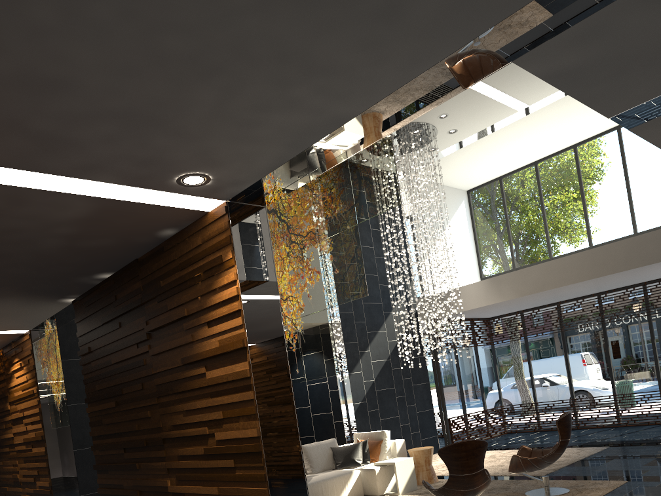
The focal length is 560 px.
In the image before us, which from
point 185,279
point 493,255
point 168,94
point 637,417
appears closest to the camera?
point 168,94

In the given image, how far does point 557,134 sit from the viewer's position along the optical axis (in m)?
12.0

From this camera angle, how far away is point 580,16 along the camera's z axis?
2.46m

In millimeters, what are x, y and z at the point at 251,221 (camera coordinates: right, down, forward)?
(-513, -163, 3796)

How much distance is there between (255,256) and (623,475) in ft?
18.5

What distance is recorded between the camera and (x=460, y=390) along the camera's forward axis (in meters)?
12.1

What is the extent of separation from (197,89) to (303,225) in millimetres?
2600

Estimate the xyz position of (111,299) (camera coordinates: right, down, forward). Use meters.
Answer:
(-1.90, 0.44, 4.93)

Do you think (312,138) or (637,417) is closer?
(312,138)

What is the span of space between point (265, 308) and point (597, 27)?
2.24 metres

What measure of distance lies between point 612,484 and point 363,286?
4.15 meters

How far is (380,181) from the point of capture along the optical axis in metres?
4.44

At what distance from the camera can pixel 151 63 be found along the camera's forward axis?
90.5 inches

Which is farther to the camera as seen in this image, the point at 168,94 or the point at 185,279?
the point at 185,279

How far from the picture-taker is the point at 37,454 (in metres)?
6.47

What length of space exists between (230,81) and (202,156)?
0.67m

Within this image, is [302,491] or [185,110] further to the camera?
[302,491]

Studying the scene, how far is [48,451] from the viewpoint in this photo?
6.31 metres

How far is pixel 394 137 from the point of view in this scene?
10.9 metres

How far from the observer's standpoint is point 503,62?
8.80 ft

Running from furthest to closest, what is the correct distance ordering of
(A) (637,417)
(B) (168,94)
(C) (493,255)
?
(C) (493,255), (A) (637,417), (B) (168,94)

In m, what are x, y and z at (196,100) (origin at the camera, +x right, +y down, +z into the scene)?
(-0.56, -0.60, 2.58)

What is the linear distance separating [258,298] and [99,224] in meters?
1.12
